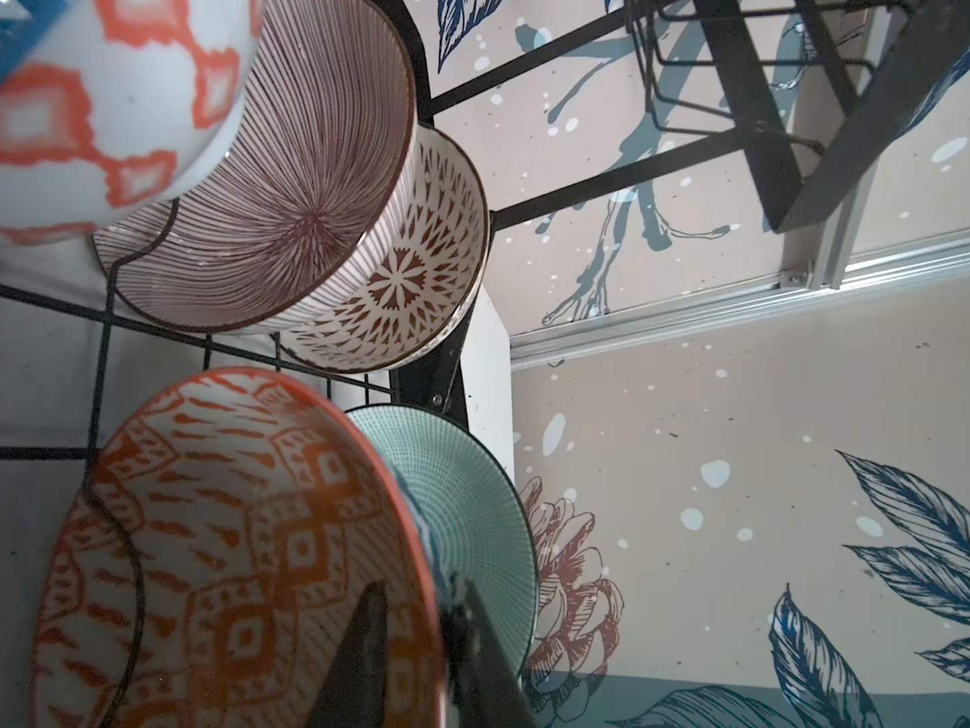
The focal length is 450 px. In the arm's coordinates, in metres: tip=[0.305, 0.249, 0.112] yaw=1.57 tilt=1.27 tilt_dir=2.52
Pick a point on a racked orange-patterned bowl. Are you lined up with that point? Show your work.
Racked orange-patterned bowl: at (232, 567)
Where the gripper would land, going straight down: (159, 594)
Gap right in the picture ≈ 0.011 m
Gap up in the picture ≈ 0.006 m
Picture right, in the arm's axes = (cos(yaw), sin(yaw)) = (cos(1.57), sin(1.57)) = (0.001, 1.000)
Picture up, in the arm's axes = (-sin(yaw), cos(yaw)) = (-1.000, 0.001)
Move = gap right · picture right + gap up · picture up = 0.011 · (0.001, 1.000) + 0.006 · (-1.000, 0.001) = (-0.006, 0.011) m
Target = tip + move = (0.305, 0.249) + (-0.006, 0.011) = (0.299, 0.260) m
Length of the move = √((-0.006)² + 0.011²) = 0.013 m
Lined up (within 0.02 m)? 0.013 < 0.02, so yes
